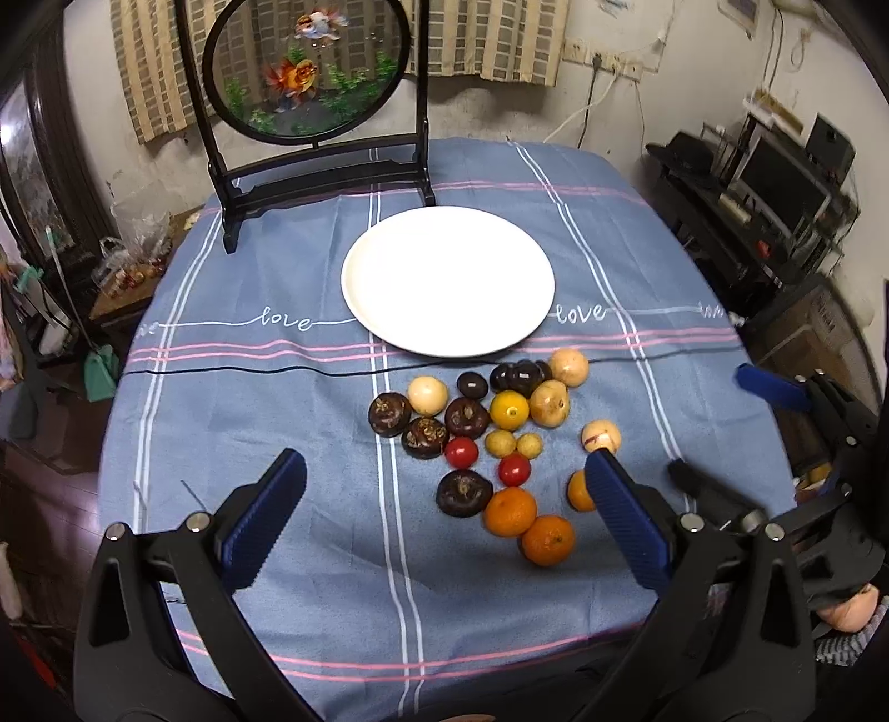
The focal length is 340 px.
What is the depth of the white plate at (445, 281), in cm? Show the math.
Actual size ≈ 25.8 cm
Edge pixels: (341, 281), (554, 281)
Size in the image = 554 - 341 = 213 px
Depth = focal length × actual size / size in the image = 340 × 25.8 / 213 = 41.2 cm
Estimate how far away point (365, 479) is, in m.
0.294
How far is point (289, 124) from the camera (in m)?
0.393
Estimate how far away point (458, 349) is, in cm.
36.7
